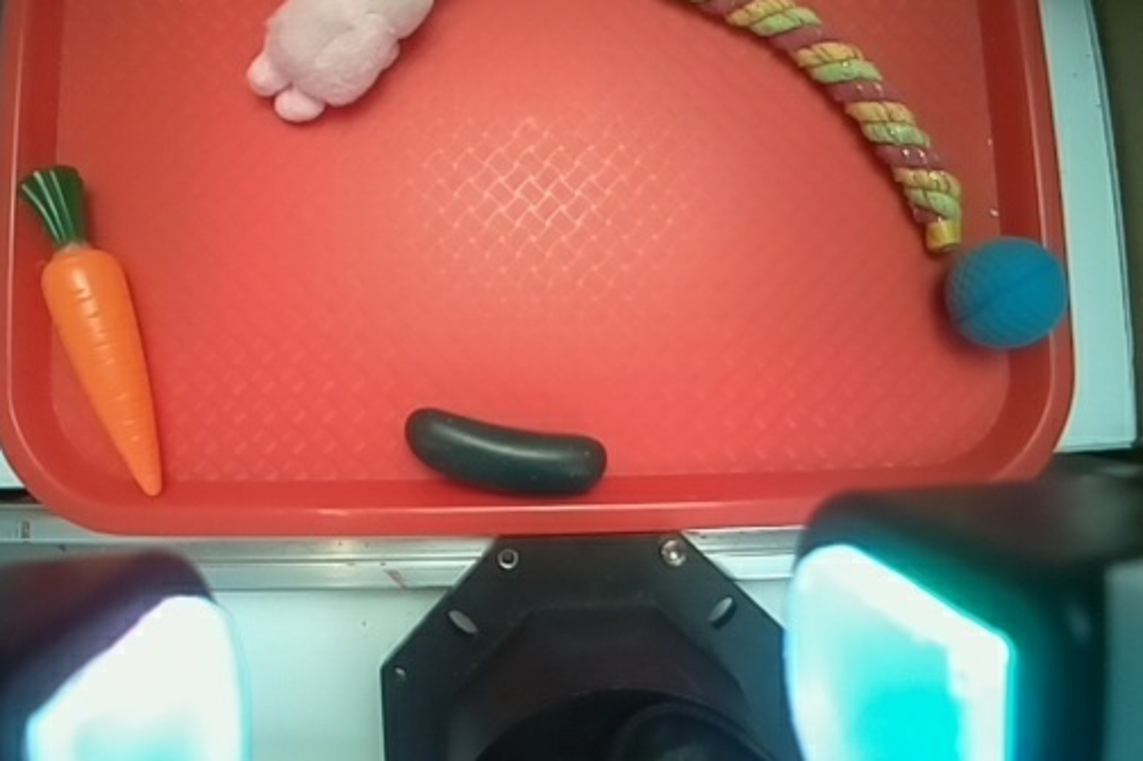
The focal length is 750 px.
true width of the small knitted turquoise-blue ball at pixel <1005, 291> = 4.1 centimeters
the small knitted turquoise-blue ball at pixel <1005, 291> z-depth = 25.7 centimeters
